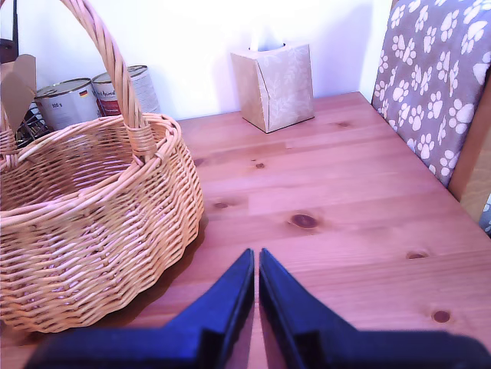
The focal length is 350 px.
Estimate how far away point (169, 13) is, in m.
0.628
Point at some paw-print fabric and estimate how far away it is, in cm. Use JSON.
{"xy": [440, 77], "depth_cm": 40.1}
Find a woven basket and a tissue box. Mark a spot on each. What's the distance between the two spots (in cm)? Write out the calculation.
Woven basket: pixel (93, 207), depth ≈ 24.0 cm
Tissue box: pixel (275, 86), depth ≈ 56.0 cm
Offset across the image ≈ 23.0 cm
Depth offset = 56.0 − 24.0 = 32.0 cm
Distance = √(offset across the image² + depth offset²) = √(23.0² + 32.0²) = 39.4 cm
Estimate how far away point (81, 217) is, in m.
0.238
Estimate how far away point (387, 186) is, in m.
0.401
